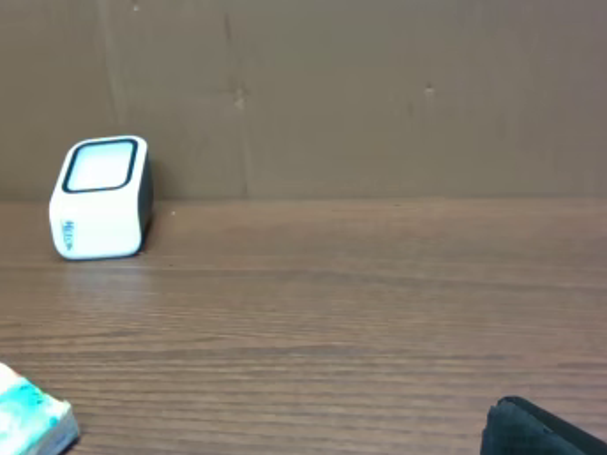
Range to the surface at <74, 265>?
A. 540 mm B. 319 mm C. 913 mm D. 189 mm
A.
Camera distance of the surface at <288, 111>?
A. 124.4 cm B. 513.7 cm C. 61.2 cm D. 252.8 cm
C.
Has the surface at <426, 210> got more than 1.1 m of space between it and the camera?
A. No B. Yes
A.
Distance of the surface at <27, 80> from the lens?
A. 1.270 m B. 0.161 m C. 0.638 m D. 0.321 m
C.
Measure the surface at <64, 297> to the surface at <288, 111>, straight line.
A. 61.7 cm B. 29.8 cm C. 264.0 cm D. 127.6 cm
B.
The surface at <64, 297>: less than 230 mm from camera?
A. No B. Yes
A.
